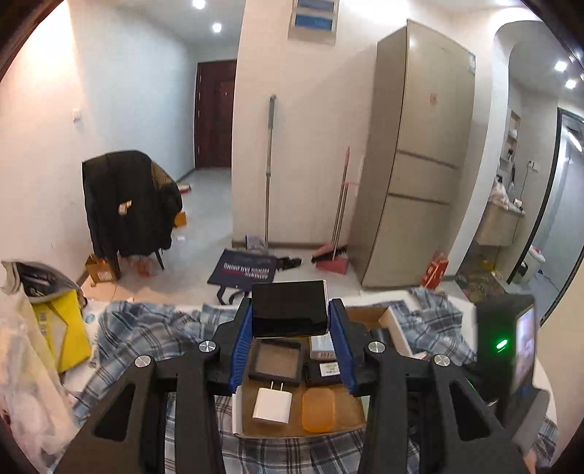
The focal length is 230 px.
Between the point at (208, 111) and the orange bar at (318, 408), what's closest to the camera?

Comparing the point at (208, 111) and the orange bar at (318, 408), the smaller distance from the camera belongs to the orange bar at (318, 408).

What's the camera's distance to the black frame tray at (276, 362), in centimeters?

The z-distance from the camera to the black frame tray at (276, 362) is 27.7 centimeters.

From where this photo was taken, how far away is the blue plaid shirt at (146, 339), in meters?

The z-distance from the camera to the blue plaid shirt at (146, 339) is 0.264 meters.

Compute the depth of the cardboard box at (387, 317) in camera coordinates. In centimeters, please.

The cardboard box at (387, 317) is at a depth of 33.0 centimeters.

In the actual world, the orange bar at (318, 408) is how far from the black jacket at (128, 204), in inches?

Taking depth into account, the orange bar at (318, 408) and the black jacket at (128, 204) are 51.3 inches apart.

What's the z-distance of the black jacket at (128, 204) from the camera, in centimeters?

Seen from the camera, the black jacket at (128, 204) lies at a depth of 99.9 centimeters.

